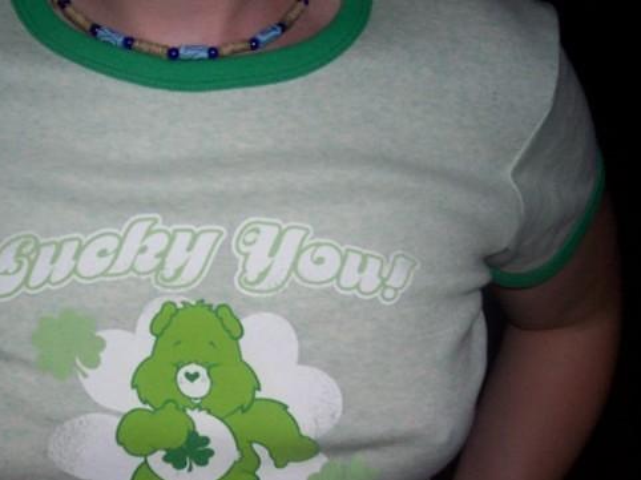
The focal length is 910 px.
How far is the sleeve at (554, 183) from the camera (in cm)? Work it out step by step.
Opposite edges: (579, 82), (497, 285)
True size ≈ 14.3 cm
Size in pixels = √((579 − 497)² + (285 − 82)²) = 219 px
Depth = focal length × true size ÷ size in pixels = 910 × 14.3 ÷ 219 = 59.4 cm
